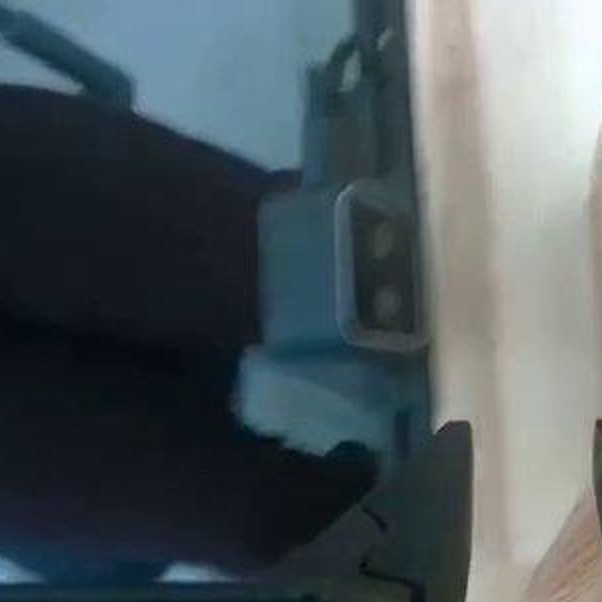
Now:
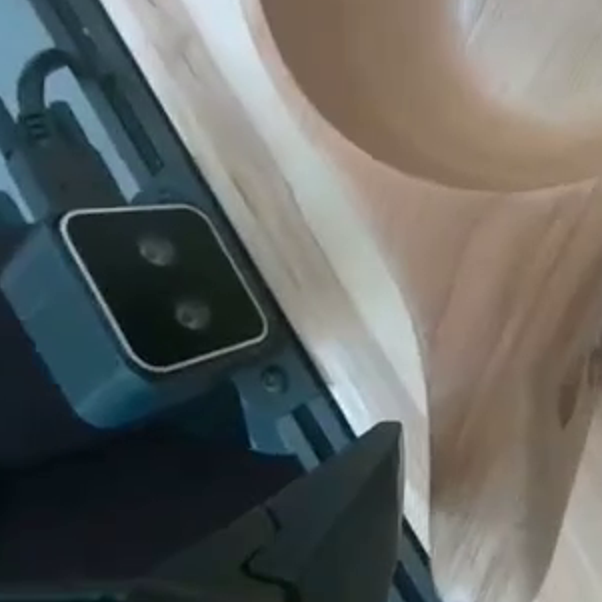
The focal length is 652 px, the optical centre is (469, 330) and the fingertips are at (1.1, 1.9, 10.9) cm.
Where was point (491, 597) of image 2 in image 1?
out of view
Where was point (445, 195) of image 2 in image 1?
out of view
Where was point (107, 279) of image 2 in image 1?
[350, 248]
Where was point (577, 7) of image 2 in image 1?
out of view
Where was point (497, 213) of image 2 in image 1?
out of view
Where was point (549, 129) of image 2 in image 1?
out of view
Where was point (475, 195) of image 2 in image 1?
out of view
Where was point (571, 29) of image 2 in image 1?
out of view
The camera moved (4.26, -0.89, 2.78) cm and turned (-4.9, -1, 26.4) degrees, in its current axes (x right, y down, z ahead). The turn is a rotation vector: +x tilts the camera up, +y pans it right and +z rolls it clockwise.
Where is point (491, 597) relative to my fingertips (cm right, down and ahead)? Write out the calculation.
Same point in image 1: out of view, so can't triangulate
Estimated depth ~ 10.9 cm
Right of the camera = (x - centre x) * depth / focal length = (491 - 469) * 10.9 / 652 = 0.4 cm
Down from the camera = (y - centre y) * depth / focal length = (597 - 330) * 10.9 / 652 = 4.5 cm
From the fingertips = (right, down, depth) - fingertips = (0.4, 4.5, 10.9) - (1.1, 1.9, 10.9) = (-0.7, 2.6, 0.0) cm
Would closing now pinch that exact spot? no
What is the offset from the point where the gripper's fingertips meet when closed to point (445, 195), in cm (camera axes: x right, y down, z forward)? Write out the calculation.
Same point in image 1: out of view, so can't triangulate
Estimated depth ~ 9.7 cm
Right of the camera = (x - centre x) * depth / focal length = (445 - 469) * 9.7 / 652 = -0.4 cm
Down from the camera = (y - centre y) * depth / focal length = (195 - 330) * 9.7 / 652 = -2.0 cm
From the fingertips = (right, down, depth) - fingertips = (-0.4, -2.0, 9.7) - (1.1, 1.9, 10.9) = (-1.5, -3.9, -1.2) cm
Would closing now pinch that exact spot? no
